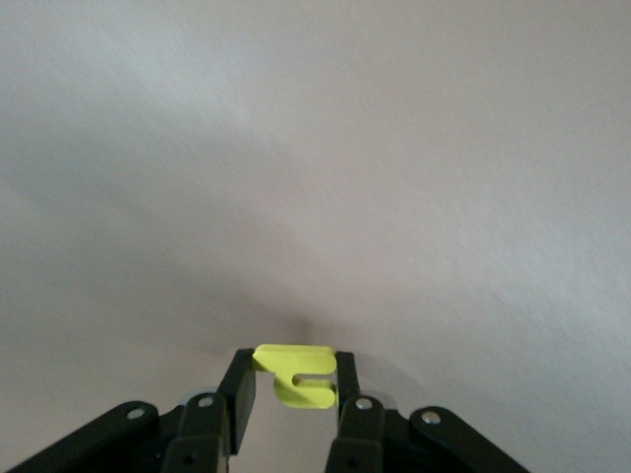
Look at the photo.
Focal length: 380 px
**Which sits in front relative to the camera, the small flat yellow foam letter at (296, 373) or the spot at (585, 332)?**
small flat yellow foam letter at (296, 373)

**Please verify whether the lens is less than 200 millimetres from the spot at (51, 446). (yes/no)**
Yes

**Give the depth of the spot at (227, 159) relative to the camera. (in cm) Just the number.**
17.6

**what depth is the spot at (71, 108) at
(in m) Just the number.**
0.178

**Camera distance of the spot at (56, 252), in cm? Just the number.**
18.4

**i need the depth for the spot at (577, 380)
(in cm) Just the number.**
17.7

